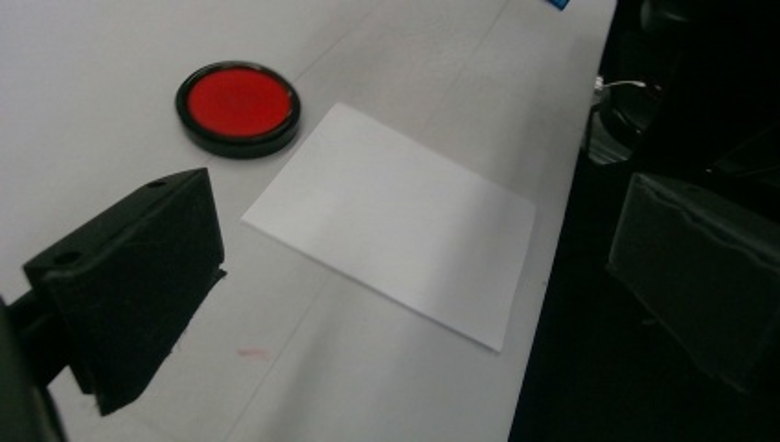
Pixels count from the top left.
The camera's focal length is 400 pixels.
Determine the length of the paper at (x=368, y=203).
14.7 centimetres.
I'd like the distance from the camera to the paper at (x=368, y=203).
22.8 centimetres.
